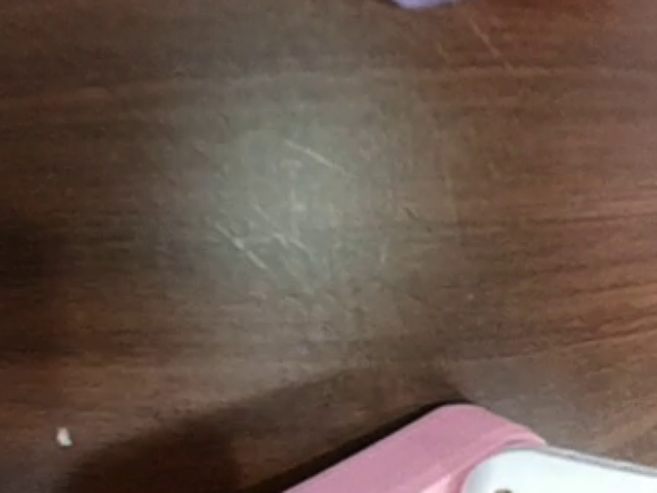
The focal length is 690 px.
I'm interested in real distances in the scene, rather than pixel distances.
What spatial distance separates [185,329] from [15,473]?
0.194 feet

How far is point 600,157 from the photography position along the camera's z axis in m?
0.20

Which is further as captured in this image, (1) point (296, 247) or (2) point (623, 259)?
(2) point (623, 259)

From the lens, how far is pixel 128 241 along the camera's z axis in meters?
0.17

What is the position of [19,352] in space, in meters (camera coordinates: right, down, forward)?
(-0.077, 0.027, 0.160)

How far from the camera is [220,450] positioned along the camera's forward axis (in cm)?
17.2

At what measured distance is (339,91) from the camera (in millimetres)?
181

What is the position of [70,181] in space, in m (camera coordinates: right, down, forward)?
(-0.064, -0.015, 0.163)

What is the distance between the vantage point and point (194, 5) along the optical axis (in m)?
0.17

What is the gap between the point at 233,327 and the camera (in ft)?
0.57

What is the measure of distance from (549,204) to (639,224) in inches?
1.40

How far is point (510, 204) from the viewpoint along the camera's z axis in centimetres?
19.3

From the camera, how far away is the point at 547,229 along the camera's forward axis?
0.642 ft

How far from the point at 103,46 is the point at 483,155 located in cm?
10.8

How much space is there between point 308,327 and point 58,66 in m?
0.09

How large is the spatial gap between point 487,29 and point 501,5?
0.40 inches

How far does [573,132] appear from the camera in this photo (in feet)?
0.65

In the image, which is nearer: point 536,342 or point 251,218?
point 251,218

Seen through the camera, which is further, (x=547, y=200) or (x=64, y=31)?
(x=547, y=200)

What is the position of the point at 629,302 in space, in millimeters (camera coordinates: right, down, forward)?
(94, 19, 203)
